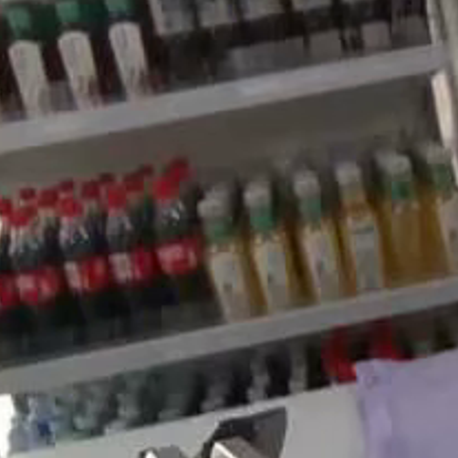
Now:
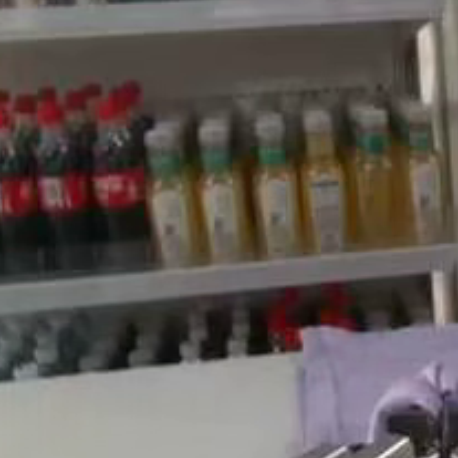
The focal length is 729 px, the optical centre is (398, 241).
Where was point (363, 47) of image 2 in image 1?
[384, 99]
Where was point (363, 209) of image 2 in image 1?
[398, 248]
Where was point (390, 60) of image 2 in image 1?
[410, 108]
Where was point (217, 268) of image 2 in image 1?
[272, 318]
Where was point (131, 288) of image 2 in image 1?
[198, 344]
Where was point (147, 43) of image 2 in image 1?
[189, 120]
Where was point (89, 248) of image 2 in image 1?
[158, 313]
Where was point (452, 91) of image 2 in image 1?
out of view
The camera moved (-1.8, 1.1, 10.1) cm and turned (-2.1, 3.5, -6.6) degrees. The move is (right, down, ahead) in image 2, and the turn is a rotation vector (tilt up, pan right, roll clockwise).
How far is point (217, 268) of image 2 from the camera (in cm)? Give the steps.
In image 1: (272, 318)
Lens distortion: small
With the camera's turn undone = (272, 318) rotated by (2.1, -3.5, 6.6) degrees = (220, 274)
Disparity in y = 274 - 268 = 6 px, too small to triangulate
Depth by eye: about 101.5 cm
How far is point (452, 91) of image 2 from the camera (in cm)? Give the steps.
In image 1: out of view, so can't triangulate
Depth by eye: about 103.8 cm
